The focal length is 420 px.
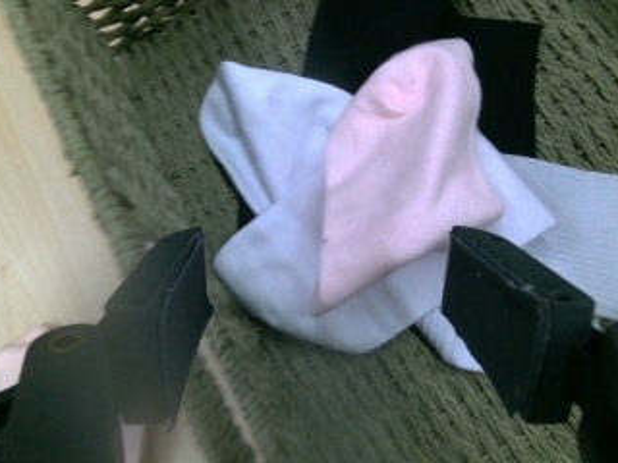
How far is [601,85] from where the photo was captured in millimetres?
219

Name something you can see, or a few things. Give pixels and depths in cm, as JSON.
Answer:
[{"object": "pink cotton sock", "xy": [406, 184], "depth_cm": 15.9}]

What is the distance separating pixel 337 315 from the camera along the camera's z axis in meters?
0.192

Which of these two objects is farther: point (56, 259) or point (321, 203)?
point (56, 259)

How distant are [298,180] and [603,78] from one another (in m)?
0.165

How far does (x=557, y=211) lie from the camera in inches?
7.78

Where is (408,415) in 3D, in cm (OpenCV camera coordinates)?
(4.7, 8.7, 19.9)

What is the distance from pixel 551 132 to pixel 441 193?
0.104 meters

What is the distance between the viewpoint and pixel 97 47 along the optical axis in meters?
0.202

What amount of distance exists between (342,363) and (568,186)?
0.445 ft

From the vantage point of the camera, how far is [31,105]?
0.253 m

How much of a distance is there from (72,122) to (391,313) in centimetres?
14.4

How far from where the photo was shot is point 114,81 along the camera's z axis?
20.7cm

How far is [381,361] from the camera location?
20.4 cm

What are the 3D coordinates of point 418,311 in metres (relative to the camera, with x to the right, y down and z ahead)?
(0.047, 0.035, 0.186)

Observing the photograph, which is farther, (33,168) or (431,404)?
(33,168)

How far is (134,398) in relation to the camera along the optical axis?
7.0 cm

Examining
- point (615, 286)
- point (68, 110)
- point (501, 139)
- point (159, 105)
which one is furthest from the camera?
point (159, 105)
